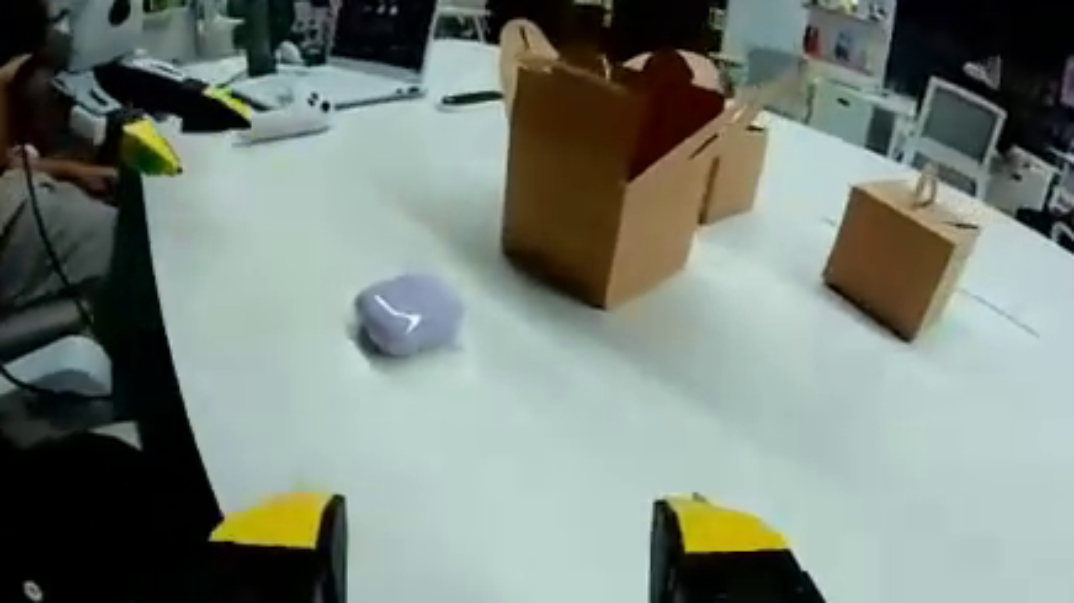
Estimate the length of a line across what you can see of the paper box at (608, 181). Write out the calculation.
Actual size ≈ 12.8 cm
Opposite edges: (509, 174), (705, 188)
Apparent size = √((705 − 509)² + (188 − 174)²) = 196 px
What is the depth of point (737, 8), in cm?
391.0
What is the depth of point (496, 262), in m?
0.354
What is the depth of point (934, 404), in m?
0.228
